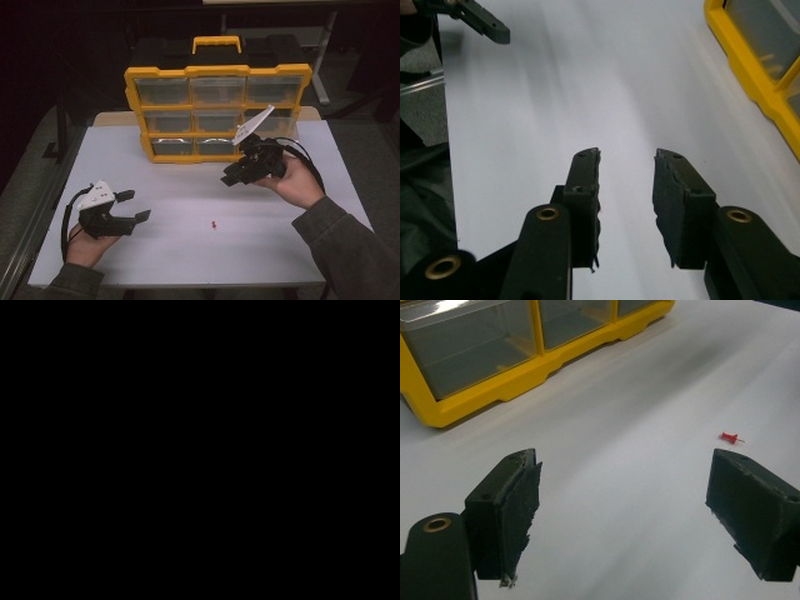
[request] Which is the more faraway one, the yellow box at (785, 118) or the point at (430, 196)?
[reply] The point at (430, 196).
[request] How far off is the yellow box at (785, 118) from the point at (695, 264)?
[reply] 233mm.
[request] Find the depth of the point at (624, 83).
[reply] 316mm.
[request] Is the point at (629, 201) less than 500mm out from the lens?
[reply] Yes.
[request] Is the point at (695, 264) nearer than 50mm to the camera or not?
[reply] No.
[request] Which has the larger distance to the camera, the point at (563, 41) or the point at (743, 75)?
[reply] The point at (563, 41).
